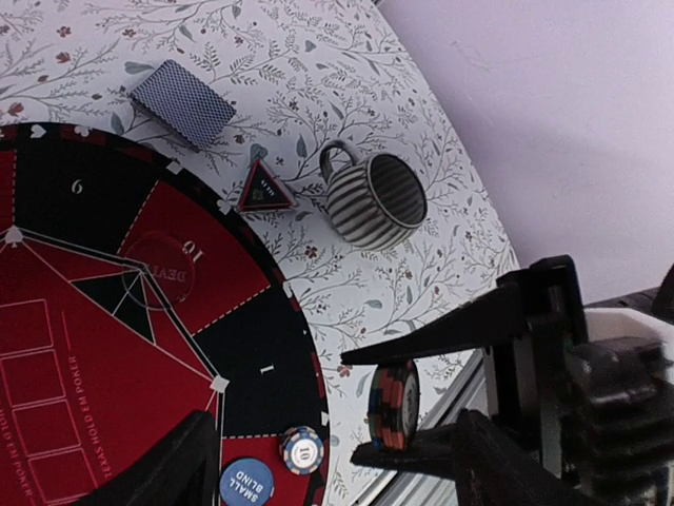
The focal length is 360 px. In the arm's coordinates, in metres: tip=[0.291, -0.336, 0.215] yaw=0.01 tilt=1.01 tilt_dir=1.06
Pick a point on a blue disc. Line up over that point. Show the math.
Blue disc: pixel (244, 484)
Spot straight below the gripper: (173, 394)
Gap right in the picture: about 0.060 m
Gap up in the picture: about -0.075 m
Picture right, in the arm's axes = (cos(yaw), sin(yaw)) = (cos(0.01), sin(0.01)) = (1.000, 0.010)
Picture up, in the arm's axes = (-sin(yaw), cos(yaw)) = (-0.010, 1.000)
Move = gap right * picture right + gap up * picture up = 0.060 * (1.000, 0.010) + (-0.075) * (-0.010, 1.000) = (0.061, -0.074) m
Goal = tip + move = (0.291, -0.336) + (0.061, -0.074) = (0.352, -0.410) m
Length of the move = sqrt(0.061^2 + (-0.074)^2) = 0.096 m
Lined up before moving (within 0.02 m)? 0.096 >= 0.02, so no
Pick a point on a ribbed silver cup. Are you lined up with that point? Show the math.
Ribbed silver cup: pixel (374, 201)
Spot straight below the gripper: (173, 394)
Gap right in the picture: about 0.140 m
Gap up in the picture: about 0.175 m
Picture right, in the arm's axes = (cos(yaw), sin(yaw)) = (cos(0.01), sin(0.01)) = (1.000, 0.010)
Picture up, in the arm's axes = (-sin(yaw), cos(yaw)) = (-0.010, 1.000)
Move = gap right * picture right + gap up * picture up = 0.140 * (1.000, 0.010) + 0.175 * (-0.010, 1.000) = (0.138, 0.176) m
Goal = tip + move = (0.291, -0.336) + (0.138, 0.176) = (0.429, -0.160) m
Length of the move = sqrt(0.138^2 + 0.176^2) = 0.224 m
Lined up (within 0.02 m)? 0.224 >= 0.02, so no
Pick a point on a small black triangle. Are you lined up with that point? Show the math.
Small black triangle: pixel (264, 192)
Spot straight below the gripper: (173, 394)
Gap right in the picture: about 0.064 m
Gap up in the picture: about 0.191 m
Picture right, in the arm's axes = (cos(yaw), sin(yaw)) = (cos(0.01), sin(0.01)) = (1.000, 0.010)
Picture up, in the arm's axes = (-sin(yaw), cos(yaw)) = (-0.010, 1.000)
Move = gap right * picture right + gap up * picture up = 0.064 * (1.000, 0.010) + 0.191 * (-0.010, 1.000) = (0.062, 0.192) m
Goal = tip + move = (0.291, -0.336) + (0.062, 0.192) = (0.353, -0.144) m
Length of the move = sqrt(0.062^2 + 0.192^2) = 0.202 m
Lined up (within 0.02 m)? 0.202 >= 0.02, so no
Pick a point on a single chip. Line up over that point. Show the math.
Single chip: pixel (302, 452)
Spot straight below the gripper: (173, 394)
Gap right in the picture: about 0.110 m
Gap up in the picture: about -0.047 m
Picture right, in the arm's axes = (cos(yaw), sin(yaw)) = (cos(0.01), sin(0.01)) = (1.000, 0.010)
Picture up, in the arm's axes = (-sin(yaw), cos(yaw)) = (-0.010, 1.000)
Move = gap right * picture right + gap up * picture up = 0.110 * (1.000, 0.010) + (-0.047) * (-0.010, 1.000) = (0.110, -0.046) m
Goal = tip + move = (0.291, -0.336) + (0.110, -0.046) = (0.401, -0.382) m
Length of the move = sqrt(0.110^2 + (-0.046)^2) = 0.119 m
Lined up before moving (within 0.02 m)? 0.119 >= 0.02, so no
